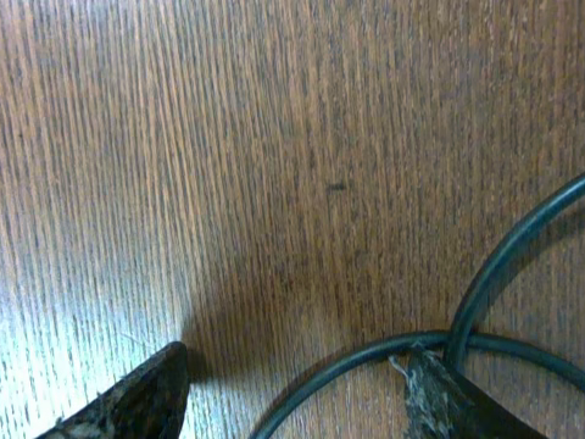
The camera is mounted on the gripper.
How far back from the lens is the surface at 9,401 (inches)?
Answer:
4.0in
How far is the surface at 475,21 from where the picture was taken (inches)?
Answer:
3.4in
What's the z-distance of the surface at 21,84 from the camera (inches)?
Answer:
3.5in
What distance is the surface at 414,398 from the camera at (inches)?
Answer:
3.4in
Can you tell if the surface at 223,123 is more than 1.6in away from the camera?
Answer:
Yes
How far off is the surface at 89,243 from whoever took this picture (inches)?
Answer:
3.7in
quick q: the surface at 62,309 under 9.2in from the cam?
Answer:
Yes
